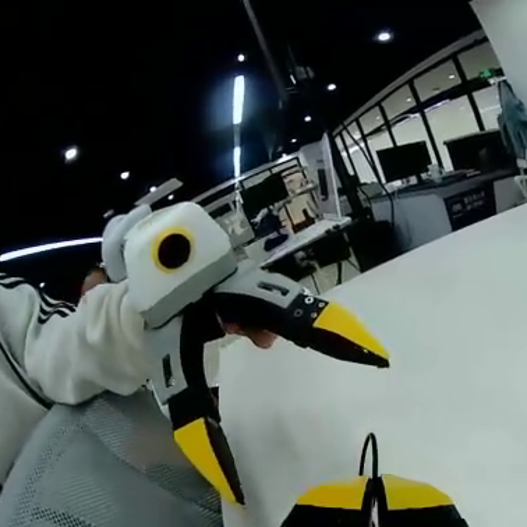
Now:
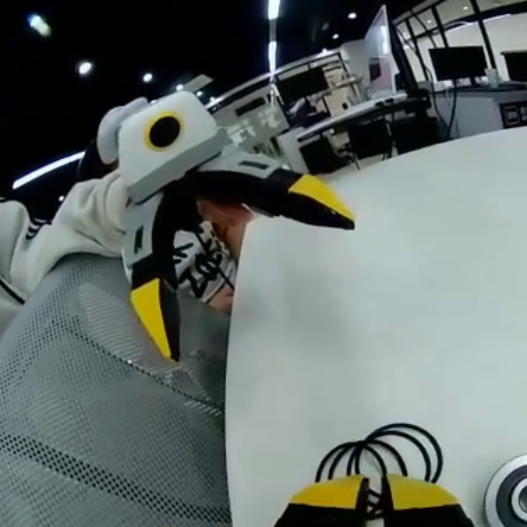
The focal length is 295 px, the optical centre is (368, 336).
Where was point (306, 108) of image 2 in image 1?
[269, 217]
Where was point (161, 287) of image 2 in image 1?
moved
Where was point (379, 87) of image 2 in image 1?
[327, 209]
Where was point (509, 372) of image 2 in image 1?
[419, 463]
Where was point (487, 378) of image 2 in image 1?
[402, 469]
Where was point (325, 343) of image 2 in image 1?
[290, 454]
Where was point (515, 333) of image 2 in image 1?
[424, 435]
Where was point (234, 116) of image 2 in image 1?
hidden
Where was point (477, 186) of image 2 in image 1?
[407, 308]
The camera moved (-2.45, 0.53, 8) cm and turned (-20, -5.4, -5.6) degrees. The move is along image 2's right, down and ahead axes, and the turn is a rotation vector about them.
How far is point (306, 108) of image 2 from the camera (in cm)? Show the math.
In image 1: (269, 217)
Lens distortion: too large to triangulate
Depth by eye ≈ 279.5 cm
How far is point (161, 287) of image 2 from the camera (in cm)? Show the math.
In image 1: it moved, so can't triangulate
Depth by eye ≈ 13.6 cm
